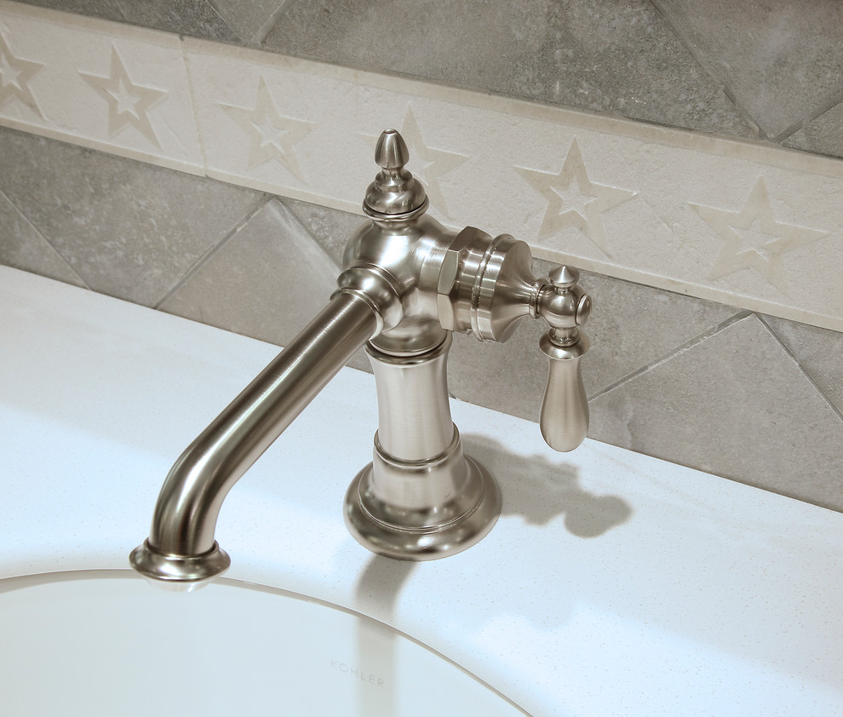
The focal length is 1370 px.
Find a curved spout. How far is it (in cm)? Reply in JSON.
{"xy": [244, 444], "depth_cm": 43.9}
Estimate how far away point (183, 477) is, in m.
0.430
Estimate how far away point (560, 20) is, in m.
0.523
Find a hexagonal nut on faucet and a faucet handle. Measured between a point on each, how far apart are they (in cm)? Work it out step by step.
Hexagonal nut on faucet: at (459, 278), depth ~ 49.0 cm
Faucet handle: at (564, 359), depth ~ 50.0 cm
Difference across the image ~ 4.8 cm
Depth difference = 50.0 - 49.0 = 1.0 cm
Distance = sqrt(difference across the image**2 + depth difference**2) = sqrt(4.8**2 + 1.0**2) = 4.9 cm
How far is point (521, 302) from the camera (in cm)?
49.2
